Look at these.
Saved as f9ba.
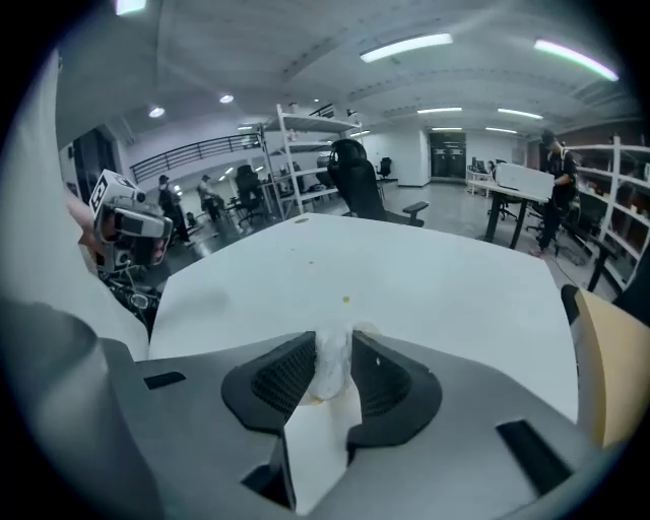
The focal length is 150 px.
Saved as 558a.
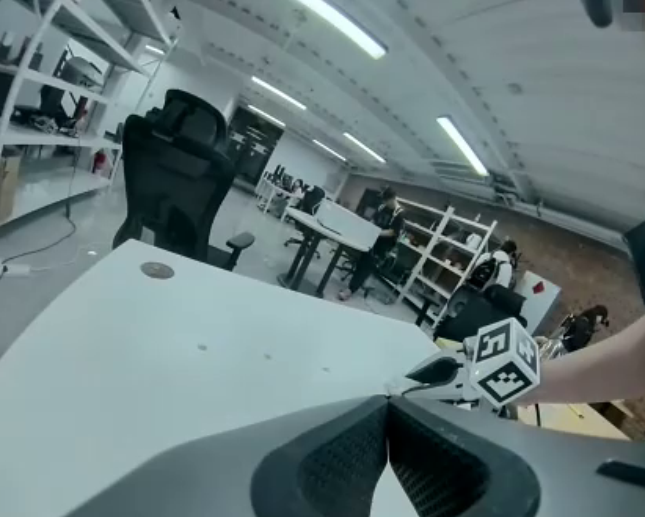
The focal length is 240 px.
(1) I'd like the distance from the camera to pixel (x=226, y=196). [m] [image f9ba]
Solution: 3.71 meters
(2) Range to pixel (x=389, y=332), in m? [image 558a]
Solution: 0.59 meters
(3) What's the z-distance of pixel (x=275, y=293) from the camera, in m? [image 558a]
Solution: 0.53 meters
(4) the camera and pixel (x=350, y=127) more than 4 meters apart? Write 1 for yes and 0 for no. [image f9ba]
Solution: 0
